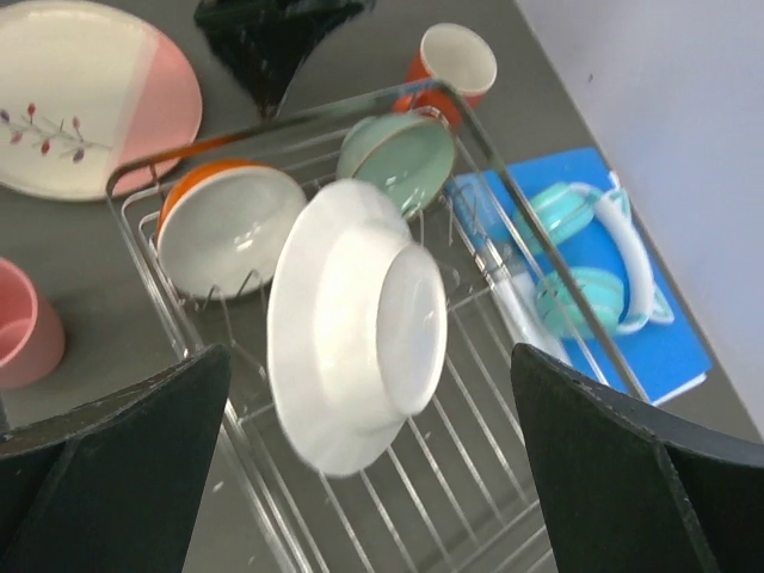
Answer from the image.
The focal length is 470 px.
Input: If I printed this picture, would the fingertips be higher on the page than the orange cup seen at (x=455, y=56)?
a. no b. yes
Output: a
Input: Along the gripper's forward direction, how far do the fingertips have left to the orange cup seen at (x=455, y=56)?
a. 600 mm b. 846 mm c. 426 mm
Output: c
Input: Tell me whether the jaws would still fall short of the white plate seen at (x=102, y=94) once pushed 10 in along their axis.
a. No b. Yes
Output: b
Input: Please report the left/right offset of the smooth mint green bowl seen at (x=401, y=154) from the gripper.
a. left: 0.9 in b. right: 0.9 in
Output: b
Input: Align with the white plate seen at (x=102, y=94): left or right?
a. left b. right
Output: a
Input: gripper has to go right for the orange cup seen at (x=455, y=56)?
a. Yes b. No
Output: a
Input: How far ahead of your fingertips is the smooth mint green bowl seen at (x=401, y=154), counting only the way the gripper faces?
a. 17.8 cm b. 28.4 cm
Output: b
